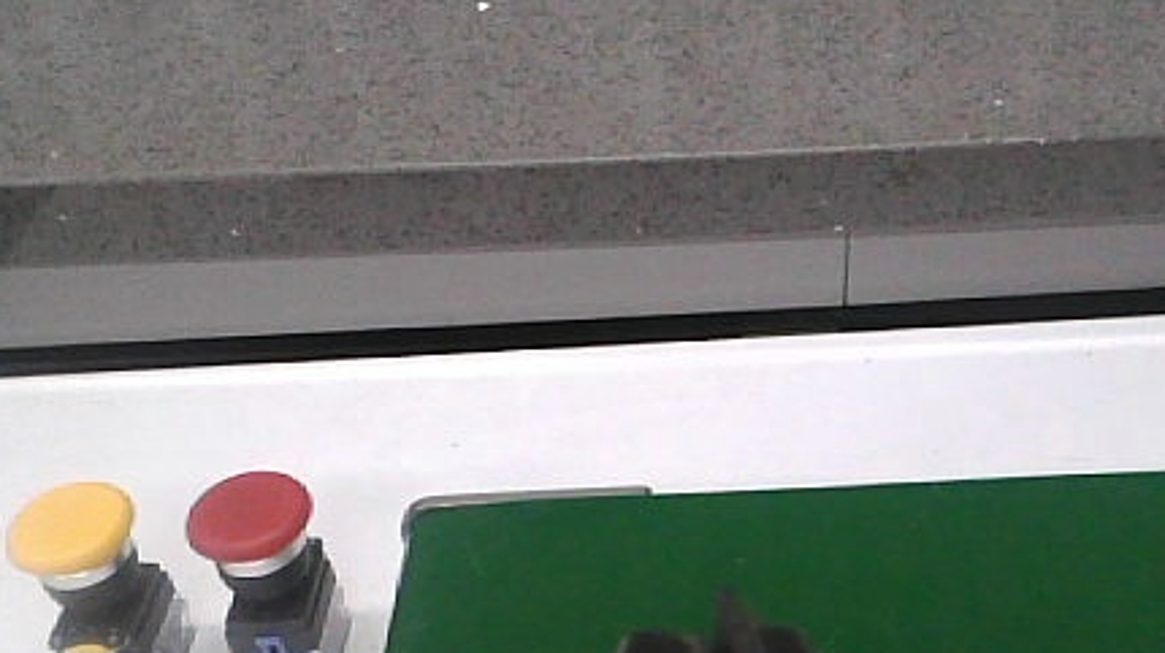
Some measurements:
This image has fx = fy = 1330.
Prompt: Determine the physical width of the red button at (250, 513). [mm] Reply in plain English.
Response: 37 mm or so.

Prompt: Before I do anything, I need to know how wide the yellow button at (74, 527) is. [mm] Reply in plain English.
Response: Around 36 mm, I'd say.

